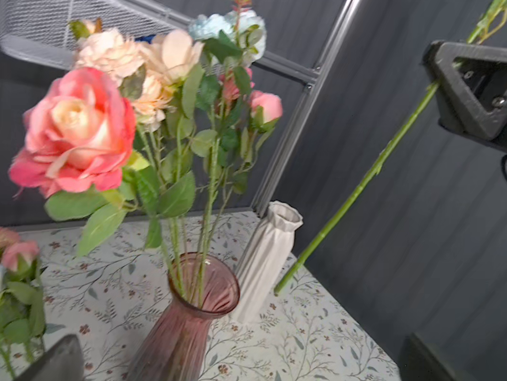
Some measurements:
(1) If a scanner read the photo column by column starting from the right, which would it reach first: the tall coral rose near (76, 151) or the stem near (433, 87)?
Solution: the stem
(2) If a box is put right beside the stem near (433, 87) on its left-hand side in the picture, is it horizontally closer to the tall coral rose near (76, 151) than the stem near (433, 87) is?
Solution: yes
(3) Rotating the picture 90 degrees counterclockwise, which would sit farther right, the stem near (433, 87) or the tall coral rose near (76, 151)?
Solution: the tall coral rose
